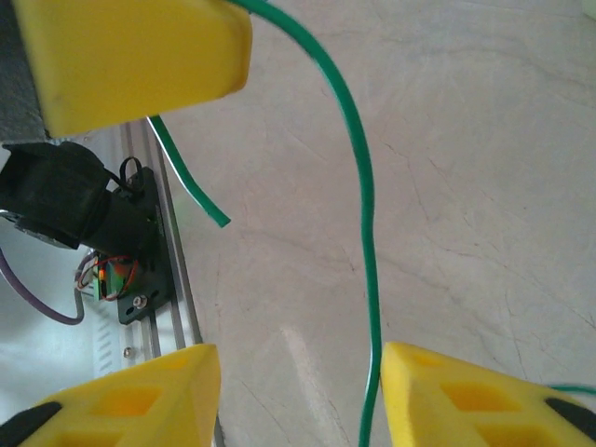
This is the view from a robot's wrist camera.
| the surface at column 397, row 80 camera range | 13.4 inches |
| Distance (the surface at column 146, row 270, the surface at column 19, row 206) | 5.1 inches |
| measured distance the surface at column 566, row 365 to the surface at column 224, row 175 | 13.1 inches |
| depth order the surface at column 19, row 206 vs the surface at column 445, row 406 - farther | The surface at column 19, row 206 |
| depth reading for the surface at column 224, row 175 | 15.9 inches |
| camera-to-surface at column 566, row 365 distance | 7.9 inches |
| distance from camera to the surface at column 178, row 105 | 2.9 inches |
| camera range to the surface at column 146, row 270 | 15.0 inches |
